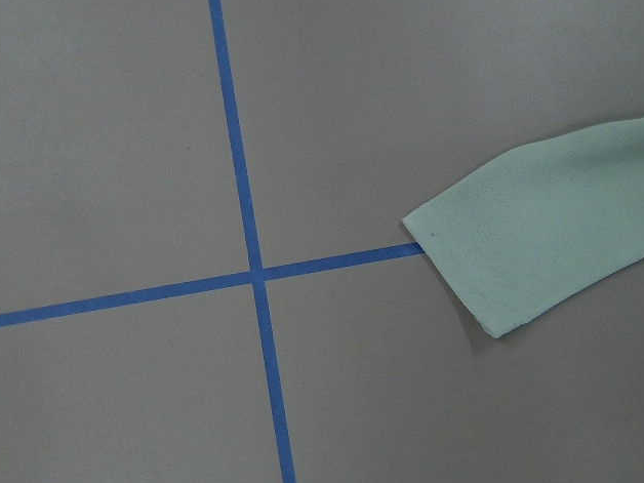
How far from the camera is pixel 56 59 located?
40.4 centimetres

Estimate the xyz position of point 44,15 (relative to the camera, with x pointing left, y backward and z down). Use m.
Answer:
(0.239, -0.409, -0.195)

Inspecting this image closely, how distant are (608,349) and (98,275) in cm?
40.8

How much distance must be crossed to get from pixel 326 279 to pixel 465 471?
0.591 feet

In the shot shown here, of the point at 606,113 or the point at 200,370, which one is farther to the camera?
the point at 606,113

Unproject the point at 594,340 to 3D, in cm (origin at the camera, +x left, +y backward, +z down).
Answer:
(-21.4, -37.4, 7.8)

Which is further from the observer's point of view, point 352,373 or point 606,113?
point 606,113

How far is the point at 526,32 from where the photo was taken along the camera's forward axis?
1.332 feet

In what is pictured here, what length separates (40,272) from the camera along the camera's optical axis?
38.2cm

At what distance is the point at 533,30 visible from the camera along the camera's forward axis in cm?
40.6

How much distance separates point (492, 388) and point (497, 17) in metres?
0.308

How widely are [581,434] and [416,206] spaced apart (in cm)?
21.7

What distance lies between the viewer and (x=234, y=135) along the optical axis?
0.396 metres

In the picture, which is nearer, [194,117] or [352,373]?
[352,373]

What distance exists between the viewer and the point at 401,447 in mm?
365

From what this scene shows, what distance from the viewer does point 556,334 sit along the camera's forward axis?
14.76 inches

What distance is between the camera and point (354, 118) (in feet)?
1.304

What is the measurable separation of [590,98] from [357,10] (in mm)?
209

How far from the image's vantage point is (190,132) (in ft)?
1.299

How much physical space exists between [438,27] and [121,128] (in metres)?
0.280

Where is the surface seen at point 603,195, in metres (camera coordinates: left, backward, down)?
(-0.228, -0.386, -0.037)
